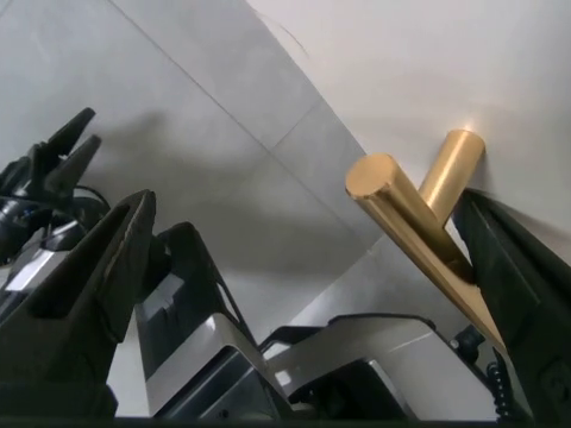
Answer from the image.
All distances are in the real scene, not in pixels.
how far away is the spot at <347, 386> from the spot at <319, 351>
Roughly 72 millimetres.
How far into the scene is the spot at <418, 333>, counting from the camera?
Roughly 530 millimetres.
Could you figure out which of the spot at <240, 61> and the spot at <460, 388> is farther away?
The spot at <240, 61>.
